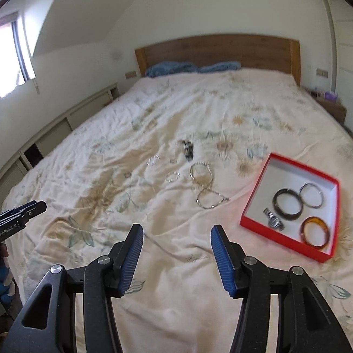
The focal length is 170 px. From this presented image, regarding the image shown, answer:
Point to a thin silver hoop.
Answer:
[311, 195]

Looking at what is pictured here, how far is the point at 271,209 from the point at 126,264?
0.323 metres

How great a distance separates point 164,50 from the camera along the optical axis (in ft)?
5.014

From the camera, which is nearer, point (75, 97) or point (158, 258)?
point (158, 258)

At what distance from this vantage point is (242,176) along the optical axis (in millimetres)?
386

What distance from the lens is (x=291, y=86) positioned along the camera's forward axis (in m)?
0.979

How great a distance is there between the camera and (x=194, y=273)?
24.5 cm

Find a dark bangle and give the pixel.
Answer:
(287, 204)

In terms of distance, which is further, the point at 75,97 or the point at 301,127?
the point at 75,97

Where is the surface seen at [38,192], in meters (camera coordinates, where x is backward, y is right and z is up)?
(-0.523, -0.579, -0.058)

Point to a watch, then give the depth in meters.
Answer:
[273,219], 0.288 meters

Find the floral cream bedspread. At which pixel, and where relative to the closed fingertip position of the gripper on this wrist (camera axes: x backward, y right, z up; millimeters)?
[108,152], offset (-464, -258, 138)

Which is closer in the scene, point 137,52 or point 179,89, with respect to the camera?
point 179,89

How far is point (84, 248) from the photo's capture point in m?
0.312

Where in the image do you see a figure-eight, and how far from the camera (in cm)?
[204, 187], 39.1 cm

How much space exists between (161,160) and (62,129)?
1.549m

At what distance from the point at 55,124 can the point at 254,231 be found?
1827mm

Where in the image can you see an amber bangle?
(315, 231)

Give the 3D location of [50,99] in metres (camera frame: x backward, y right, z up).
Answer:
(-1.171, -1.230, 0.771)

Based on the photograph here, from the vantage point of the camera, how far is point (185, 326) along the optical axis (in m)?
0.169

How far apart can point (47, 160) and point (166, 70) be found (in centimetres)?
126.9

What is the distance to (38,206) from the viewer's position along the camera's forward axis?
7.98 inches

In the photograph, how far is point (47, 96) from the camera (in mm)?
1125
